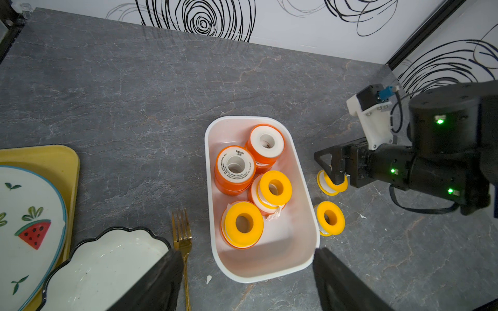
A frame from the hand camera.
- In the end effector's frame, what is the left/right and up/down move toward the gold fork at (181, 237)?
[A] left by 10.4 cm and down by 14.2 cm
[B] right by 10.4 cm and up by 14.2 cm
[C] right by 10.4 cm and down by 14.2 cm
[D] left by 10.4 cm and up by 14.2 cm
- A
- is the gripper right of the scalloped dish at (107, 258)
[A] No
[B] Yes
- B
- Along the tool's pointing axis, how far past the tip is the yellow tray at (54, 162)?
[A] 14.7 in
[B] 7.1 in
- B
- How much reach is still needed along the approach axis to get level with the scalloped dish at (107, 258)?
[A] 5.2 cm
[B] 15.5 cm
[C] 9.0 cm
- C
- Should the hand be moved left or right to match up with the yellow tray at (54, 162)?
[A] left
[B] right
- A
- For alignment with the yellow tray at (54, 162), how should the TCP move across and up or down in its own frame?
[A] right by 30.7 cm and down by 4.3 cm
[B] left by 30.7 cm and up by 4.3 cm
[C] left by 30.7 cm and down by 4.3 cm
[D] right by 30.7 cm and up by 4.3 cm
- C
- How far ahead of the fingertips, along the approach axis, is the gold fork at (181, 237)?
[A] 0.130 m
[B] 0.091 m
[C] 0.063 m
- A
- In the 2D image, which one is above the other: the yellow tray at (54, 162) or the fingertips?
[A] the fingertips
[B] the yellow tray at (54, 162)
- B
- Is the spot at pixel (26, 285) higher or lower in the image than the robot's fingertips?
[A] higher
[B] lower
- B
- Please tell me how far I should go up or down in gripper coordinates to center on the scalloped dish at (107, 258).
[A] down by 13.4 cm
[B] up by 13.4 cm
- A
